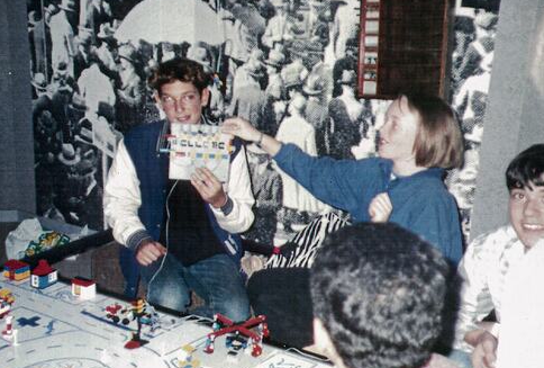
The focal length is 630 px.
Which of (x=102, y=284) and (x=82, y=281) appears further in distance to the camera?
(x=102, y=284)

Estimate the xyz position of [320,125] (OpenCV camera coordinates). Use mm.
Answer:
(269, -319, 3452)

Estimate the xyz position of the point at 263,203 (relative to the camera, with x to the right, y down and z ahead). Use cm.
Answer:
(-5, 11, 374)

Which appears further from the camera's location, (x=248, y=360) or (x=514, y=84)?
(x=514, y=84)

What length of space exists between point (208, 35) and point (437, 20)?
1353 mm

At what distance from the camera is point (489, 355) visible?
74.5 inches

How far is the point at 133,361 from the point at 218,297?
1.00m

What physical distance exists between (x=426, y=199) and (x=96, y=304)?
1.23 meters

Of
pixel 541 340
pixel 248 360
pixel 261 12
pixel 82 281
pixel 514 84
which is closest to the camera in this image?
pixel 541 340

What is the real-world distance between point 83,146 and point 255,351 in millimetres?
2950

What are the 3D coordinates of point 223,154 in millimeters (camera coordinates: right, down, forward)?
(-212, -127, 2779)

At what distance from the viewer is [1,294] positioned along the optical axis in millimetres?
2147

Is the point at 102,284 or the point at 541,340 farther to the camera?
the point at 102,284

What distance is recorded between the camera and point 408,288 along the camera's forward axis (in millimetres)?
1011

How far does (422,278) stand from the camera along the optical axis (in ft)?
3.36

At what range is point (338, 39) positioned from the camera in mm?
3320

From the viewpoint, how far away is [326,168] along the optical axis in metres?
2.73

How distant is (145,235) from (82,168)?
190cm

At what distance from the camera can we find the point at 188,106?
285 centimetres

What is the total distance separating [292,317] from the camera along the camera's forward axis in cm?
274

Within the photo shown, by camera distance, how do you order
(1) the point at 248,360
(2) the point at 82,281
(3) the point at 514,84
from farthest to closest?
(3) the point at 514,84
(2) the point at 82,281
(1) the point at 248,360

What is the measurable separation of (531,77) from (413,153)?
2.42 feet

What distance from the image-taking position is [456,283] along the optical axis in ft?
7.59
